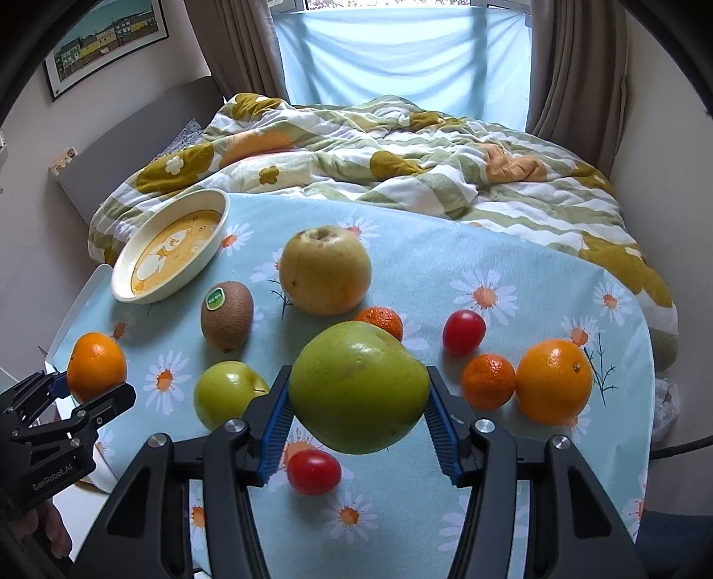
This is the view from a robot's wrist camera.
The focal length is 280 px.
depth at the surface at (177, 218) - 0.342 meters
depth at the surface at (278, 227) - 0.302 meters
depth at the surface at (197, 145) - 0.746 meters
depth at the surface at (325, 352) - 0.094 meters
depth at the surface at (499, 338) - 0.193 meters
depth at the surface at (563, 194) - 0.550 meters
